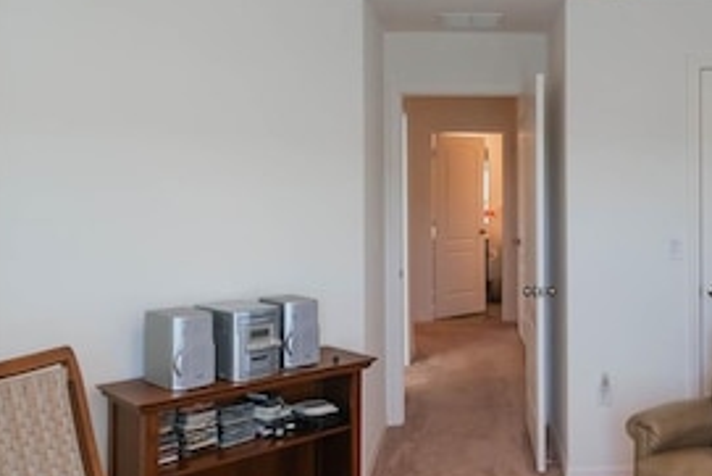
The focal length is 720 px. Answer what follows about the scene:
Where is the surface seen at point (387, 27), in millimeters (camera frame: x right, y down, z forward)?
(206, -1225, 4157)

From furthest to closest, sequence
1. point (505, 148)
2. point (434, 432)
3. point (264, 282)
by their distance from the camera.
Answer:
point (505, 148) > point (434, 432) > point (264, 282)

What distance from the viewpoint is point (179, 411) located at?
282cm

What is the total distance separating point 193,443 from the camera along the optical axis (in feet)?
9.29

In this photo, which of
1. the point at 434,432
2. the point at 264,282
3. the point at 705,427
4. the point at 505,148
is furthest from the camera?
the point at 505,148

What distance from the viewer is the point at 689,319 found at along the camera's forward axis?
338 cm

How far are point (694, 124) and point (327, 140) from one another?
1.78 m

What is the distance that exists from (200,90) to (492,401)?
2.94 m

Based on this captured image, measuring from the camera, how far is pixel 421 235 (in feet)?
24.1

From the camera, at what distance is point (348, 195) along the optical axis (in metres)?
3.42

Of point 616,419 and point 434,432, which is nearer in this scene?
point 616,419

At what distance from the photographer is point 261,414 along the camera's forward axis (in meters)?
3.01

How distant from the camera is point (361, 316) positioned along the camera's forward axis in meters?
3.48

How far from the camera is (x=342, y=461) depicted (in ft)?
10.6

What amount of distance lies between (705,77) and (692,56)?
0.12m

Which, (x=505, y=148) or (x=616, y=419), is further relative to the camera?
(x=505, y=148)

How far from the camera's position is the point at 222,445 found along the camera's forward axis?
2.90m

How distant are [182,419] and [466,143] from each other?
18.8 ft

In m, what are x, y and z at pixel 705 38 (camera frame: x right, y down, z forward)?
(1.71, -0.98, 3.26)

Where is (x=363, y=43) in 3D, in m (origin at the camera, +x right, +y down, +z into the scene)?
(0.06, -0.93, 3.43)

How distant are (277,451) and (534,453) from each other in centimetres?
140

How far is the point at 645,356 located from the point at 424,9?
2.08 metres
